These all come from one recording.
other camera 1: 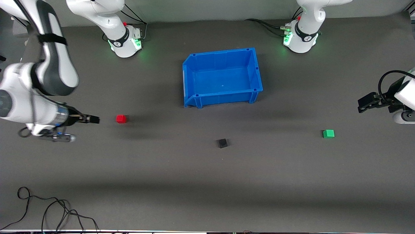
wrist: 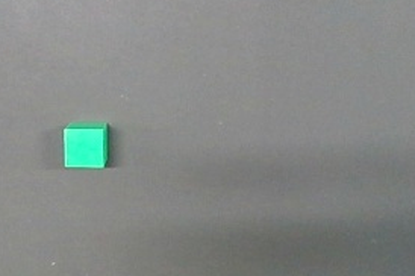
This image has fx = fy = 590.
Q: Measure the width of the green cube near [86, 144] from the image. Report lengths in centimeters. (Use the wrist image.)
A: Just about 4.3 cm.
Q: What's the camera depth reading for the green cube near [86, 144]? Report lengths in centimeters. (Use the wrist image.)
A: It's about 53.2 cm away.
